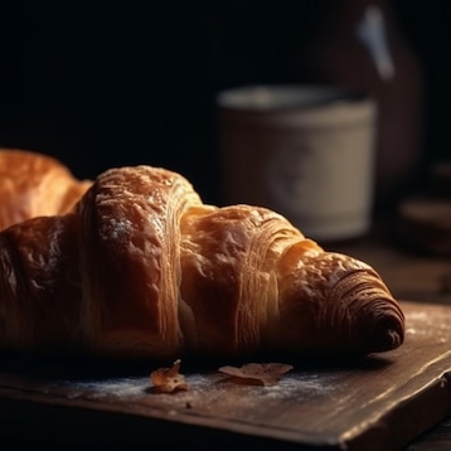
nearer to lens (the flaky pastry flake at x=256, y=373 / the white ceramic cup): the flaky pastry flake
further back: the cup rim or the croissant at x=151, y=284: the cup rim
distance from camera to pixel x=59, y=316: 0.700 m
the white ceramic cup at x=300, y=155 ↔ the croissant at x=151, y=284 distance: 0.226 m
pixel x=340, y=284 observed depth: 0.690 m
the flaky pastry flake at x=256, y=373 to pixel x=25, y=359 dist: 0.084 m
